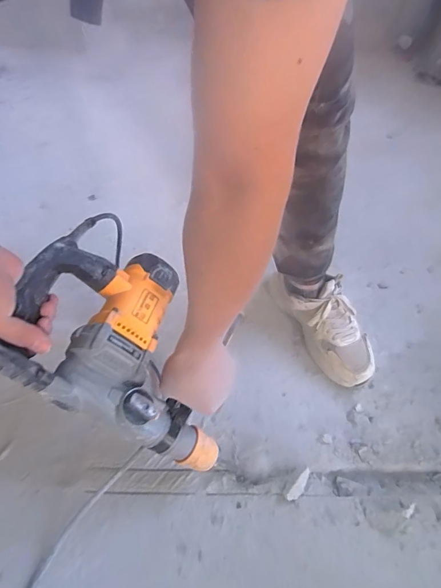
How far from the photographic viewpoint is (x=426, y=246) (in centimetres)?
99.9

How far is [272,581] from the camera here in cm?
50.3

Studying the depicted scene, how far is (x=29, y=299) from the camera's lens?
0.442 metres

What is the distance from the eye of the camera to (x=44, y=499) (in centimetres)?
54.0

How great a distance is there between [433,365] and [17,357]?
28.21 inches

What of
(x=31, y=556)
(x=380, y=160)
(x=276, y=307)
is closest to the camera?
(x=31, y=556)

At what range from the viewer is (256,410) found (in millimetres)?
654

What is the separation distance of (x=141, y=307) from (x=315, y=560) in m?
0.420

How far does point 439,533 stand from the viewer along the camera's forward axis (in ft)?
1.786

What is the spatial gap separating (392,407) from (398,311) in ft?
0.767

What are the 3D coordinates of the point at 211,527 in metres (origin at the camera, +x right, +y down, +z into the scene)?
(-0.013, 0.330, 0.538)

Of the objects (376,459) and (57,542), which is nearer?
(57,542)

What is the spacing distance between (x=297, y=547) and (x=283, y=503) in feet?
0.186

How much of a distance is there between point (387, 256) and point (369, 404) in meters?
0.445

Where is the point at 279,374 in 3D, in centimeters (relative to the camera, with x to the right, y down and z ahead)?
(10.9, 14.9, 70.5)

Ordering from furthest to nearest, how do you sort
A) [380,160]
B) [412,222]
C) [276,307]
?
1. [380,160]
2. [412,222]
3. [276,307]

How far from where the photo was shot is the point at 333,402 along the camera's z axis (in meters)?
0.673

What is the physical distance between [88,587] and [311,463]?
0.351 metres

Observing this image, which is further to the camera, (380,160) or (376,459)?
(380,160)

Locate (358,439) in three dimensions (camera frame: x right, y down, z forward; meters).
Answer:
(0.226, 0.238, 0.624)

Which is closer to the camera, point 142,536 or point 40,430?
point 142,536

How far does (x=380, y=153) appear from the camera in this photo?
130.2 cm

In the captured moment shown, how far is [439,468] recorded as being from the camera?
0.606 meters
